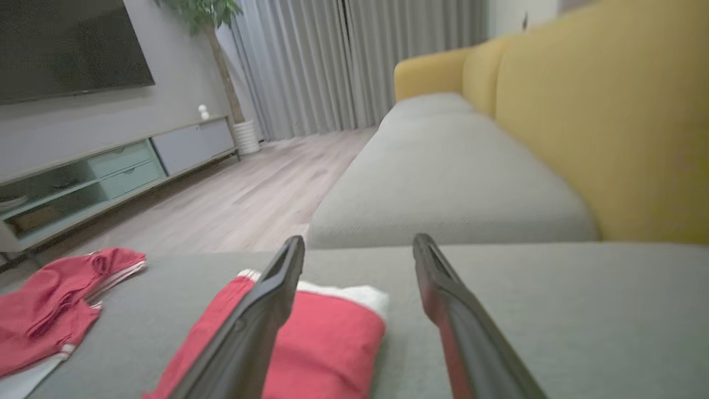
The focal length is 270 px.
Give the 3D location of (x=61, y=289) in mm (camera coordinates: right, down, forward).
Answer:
(-408, 94, 361)

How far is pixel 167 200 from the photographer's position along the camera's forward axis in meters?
2.146

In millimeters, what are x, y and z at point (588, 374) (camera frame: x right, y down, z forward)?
(168, 109, 188)

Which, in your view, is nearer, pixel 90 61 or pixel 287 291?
pixel 287 291

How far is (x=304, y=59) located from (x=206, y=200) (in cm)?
235.2

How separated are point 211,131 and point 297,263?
294.9cm

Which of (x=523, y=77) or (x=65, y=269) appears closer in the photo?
(x=65, y=269)

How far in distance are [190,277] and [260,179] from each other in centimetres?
191.6

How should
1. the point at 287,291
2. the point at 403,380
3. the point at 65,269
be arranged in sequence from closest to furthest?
the point at 287,291
the point at 403,380
the point at 65,269

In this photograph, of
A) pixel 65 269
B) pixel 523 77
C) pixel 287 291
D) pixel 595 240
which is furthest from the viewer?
pixel 523 77

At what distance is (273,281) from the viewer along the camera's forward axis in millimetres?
84

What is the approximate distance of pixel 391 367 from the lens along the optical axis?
21.7cm

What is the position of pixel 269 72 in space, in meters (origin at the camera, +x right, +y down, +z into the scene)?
(-1.099, -1.925, 3.494)

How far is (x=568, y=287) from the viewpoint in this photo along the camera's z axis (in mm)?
268

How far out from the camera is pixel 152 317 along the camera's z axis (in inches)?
12.73

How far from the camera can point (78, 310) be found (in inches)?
13.63

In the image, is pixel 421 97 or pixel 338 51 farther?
pixel 338 51

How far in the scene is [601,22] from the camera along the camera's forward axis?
48.1 centimetres

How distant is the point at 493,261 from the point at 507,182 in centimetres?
29.7

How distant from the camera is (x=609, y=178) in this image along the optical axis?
450 millimetres

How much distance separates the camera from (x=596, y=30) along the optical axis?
49.1 centimetres

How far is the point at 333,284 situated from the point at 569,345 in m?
0.228
